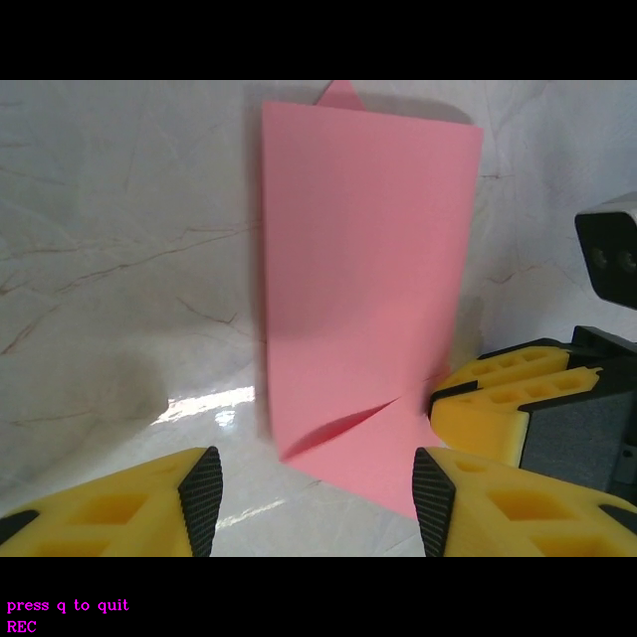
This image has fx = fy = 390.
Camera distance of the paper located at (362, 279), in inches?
I'd estimate 5.2 in.
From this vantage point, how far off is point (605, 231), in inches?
Roughly 6.2 in.
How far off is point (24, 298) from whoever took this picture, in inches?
Approximately 3.1 in.
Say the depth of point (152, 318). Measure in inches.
3.7 in or so.
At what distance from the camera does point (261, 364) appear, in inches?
Its depth is about 4.6 in.
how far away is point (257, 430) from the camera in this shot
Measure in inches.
4.9 in or so.
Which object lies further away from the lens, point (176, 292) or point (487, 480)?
Probably point (176, 292).
